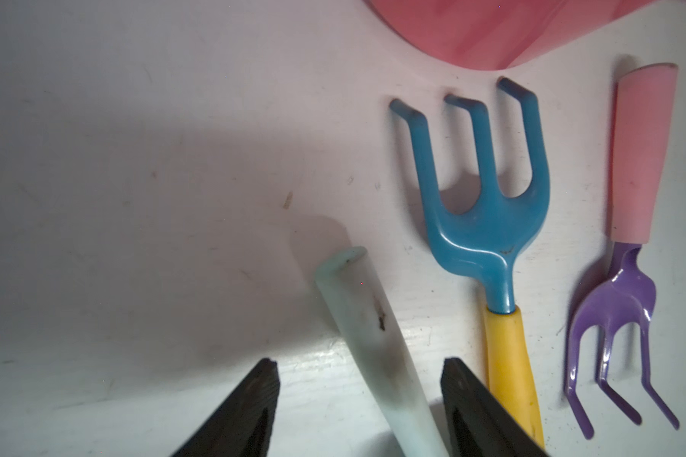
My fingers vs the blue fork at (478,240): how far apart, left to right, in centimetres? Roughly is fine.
5 centimetres to the right to line up with the blue fork at (478,240).

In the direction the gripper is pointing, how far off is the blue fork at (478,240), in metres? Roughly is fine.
The blue fork at (478,240): 0.04 metres.

